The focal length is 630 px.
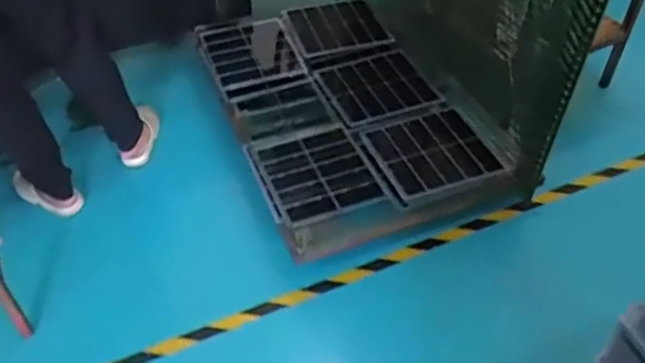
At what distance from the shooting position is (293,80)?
1.921 m

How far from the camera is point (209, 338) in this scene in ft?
5.102

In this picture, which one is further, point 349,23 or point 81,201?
point 349,23

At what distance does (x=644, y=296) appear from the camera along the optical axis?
1886mm

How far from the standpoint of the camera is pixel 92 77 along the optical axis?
1.705 m

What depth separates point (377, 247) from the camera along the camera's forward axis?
5.366 feet

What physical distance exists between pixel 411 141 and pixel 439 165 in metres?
0.103

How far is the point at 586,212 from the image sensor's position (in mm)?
1857

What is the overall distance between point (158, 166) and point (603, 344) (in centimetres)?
145.4

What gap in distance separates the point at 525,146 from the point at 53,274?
1.329m

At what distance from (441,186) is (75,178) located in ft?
3.408

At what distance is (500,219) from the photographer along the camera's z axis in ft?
5.837

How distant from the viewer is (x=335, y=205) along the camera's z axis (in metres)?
1.611

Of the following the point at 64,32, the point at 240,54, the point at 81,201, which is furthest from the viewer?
the point at 240,54

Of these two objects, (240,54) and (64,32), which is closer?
(64,32)

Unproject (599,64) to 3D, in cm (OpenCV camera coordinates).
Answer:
(92.5, -39.1, 212.9)

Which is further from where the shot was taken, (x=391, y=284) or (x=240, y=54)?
(x=240, y=54)

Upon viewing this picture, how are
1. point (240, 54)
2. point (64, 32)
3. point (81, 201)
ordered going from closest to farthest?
point (64, 32)
point (81, 201)
point (240, 54)

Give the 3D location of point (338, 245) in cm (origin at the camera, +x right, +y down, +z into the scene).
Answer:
(3.9, 15.8, 155.0)

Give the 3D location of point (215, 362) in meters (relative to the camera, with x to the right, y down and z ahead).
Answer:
(-0.271, 0.457, 1.584)

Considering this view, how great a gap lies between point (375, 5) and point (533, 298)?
111.0cm

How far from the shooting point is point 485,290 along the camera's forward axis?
6.024ft

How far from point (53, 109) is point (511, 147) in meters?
1.243
